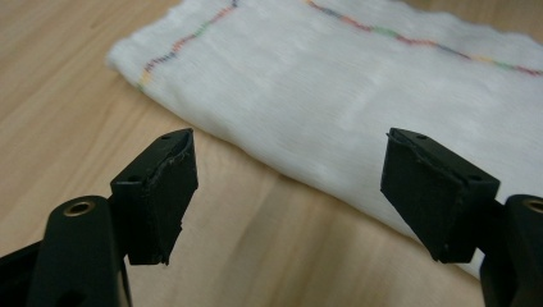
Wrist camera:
camera distance: the spot at (163,149) less than the spot at (267,279)?
a) Yes
b) No

a

The spot at (361,142) or the spot at (156,101): which one is farther away from the camera?
a) the spot at (156,101)
b) the spot at (361,142)

a

Can you tell how far the spot at (336,293) is from the camera?
a) 4.6 inches
b) 8.0 inches

a

Tell me how far into the scene the spot at (141,282) sits, measured from the camera.
a) 9.9 inches
b) 40.2 inches
c) 4.9 inches
d) 20.0 inches

c

how far the spot at (361,142) from the spot at (386,60)
a) 2.2 inches
b) 1.5 inches

a

The spot at (156,101) and the spot at (163,149): distance?
a) 11.5 inches
b) 3.7 inches
c) 6.5 inches
d) 20.2 inches

b

I'd like to know the distance between the spot at (267,279) and the spot at (336,293).
a) 0.6 inches
b) 1.2 inches

b

